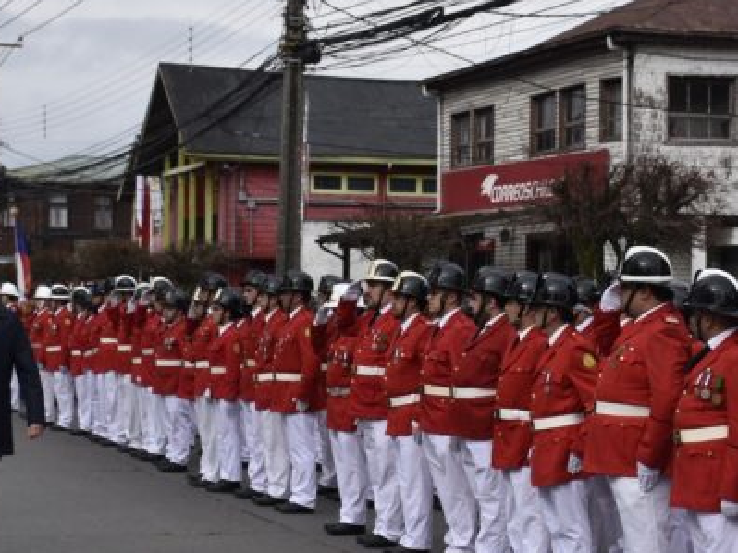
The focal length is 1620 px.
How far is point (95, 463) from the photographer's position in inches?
766

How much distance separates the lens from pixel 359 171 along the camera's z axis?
56.3 m

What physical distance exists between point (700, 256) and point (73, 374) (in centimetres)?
1361

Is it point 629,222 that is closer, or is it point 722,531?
point 722,531

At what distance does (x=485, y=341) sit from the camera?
37.5 feet

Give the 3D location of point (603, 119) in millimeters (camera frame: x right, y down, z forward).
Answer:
(4677, -3128, 32277)

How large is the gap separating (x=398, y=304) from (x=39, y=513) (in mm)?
3993

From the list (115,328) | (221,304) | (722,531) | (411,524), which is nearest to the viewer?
(722,531)

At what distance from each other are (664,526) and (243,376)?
753cm

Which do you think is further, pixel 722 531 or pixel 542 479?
pixel 542 479

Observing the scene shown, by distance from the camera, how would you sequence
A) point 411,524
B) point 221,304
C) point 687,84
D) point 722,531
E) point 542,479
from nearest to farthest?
point 722,531
point 542,479
point 411,524
point 221,304
point 687,84

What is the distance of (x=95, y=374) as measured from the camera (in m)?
23.1

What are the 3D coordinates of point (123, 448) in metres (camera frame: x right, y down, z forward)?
(-3.24, 2.27, 21.40)

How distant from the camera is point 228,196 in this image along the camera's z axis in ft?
191

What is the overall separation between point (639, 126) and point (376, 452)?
1948 cm

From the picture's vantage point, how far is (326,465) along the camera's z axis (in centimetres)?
1661

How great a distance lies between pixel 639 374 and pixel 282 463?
666 centimetres

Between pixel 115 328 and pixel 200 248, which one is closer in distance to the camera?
pixel 115 328

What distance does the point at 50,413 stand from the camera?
2638 cm

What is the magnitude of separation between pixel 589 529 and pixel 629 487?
41.2 inches

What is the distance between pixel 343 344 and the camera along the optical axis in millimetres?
13711

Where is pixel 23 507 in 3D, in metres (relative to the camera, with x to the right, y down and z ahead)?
(-3.15, 2.11, 14.82)

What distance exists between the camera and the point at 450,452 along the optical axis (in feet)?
38.3
